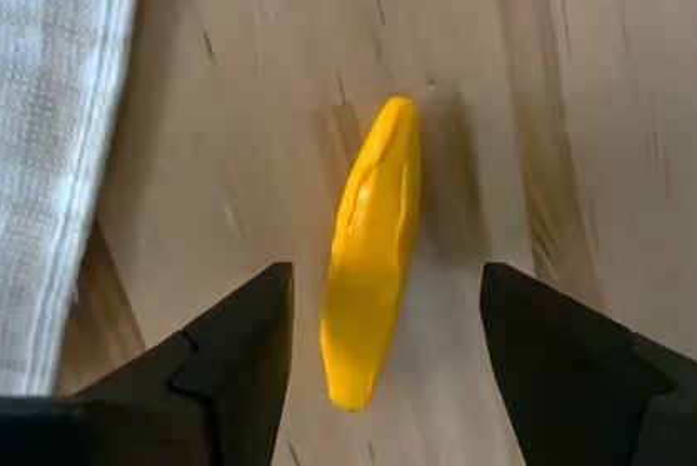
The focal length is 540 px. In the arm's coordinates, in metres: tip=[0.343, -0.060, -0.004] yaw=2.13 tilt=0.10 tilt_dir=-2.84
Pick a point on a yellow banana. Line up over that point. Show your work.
Yellow banana: pixel (372, 244)
Spot straight below the gripper: (398, 291)
Offset right in the picture: about -0.006 m
Offset up in the picture: about 0.012 m
Picture right, in the arm's axes = (cos(yaw), sin(yaw)) = (cos(2.13), sin(2.13)) = (-0.531, 0.848)
Picture up, in the arm's axes = (-sin(yaw), cos(yaw)) = (-0.848, -0.531)
Move = offset right * picture right + offset up * picture up = -0.006 * (-0.531, 0.848) + 0.012 * (-0.848, -0.531) = (-0.007, -0.011) m
New position = tip + move = (0.343, -0.060) + (-0.007, -0.011) = (0.336, -0.071) m
Distance to move = sqrt((-0.007)^2 + (-0.011)^2) = 0.013 m
Lined up to begin with (within 0.02 m)? 0.013 < 0.02, so yes
